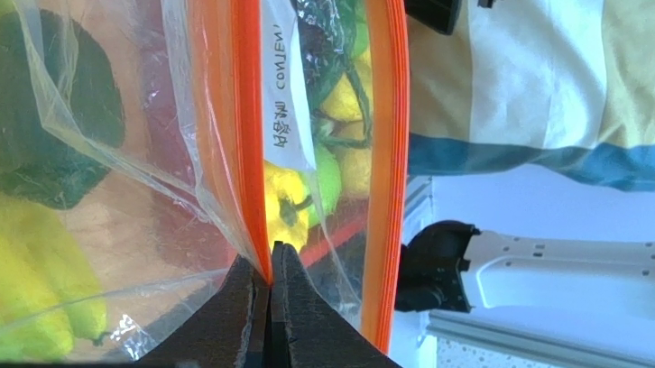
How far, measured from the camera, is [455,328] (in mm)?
964

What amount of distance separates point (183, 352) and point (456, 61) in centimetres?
61.9

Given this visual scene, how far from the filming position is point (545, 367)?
3.289ft

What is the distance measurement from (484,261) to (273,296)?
1.584 ft

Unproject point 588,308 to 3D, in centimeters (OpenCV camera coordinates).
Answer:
(22.5, 10.8, 52.9)

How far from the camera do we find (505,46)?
2.087ft

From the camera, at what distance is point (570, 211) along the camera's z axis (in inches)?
32.75

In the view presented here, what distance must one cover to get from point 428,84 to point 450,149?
0.085 m

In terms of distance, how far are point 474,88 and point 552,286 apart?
236 millimetres

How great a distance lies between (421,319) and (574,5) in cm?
52.6

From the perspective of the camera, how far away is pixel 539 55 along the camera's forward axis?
2.082ft

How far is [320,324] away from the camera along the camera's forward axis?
3.67 inches

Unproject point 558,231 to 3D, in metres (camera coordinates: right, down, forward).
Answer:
(0.320, 0.066, 0.851)

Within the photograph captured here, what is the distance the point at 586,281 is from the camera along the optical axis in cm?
51.6

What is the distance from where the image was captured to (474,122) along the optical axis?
681 mm

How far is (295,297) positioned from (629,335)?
89.1 cm

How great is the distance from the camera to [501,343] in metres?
0.933

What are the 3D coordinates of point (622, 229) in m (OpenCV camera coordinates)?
(0.390, 0.060, 0.815)
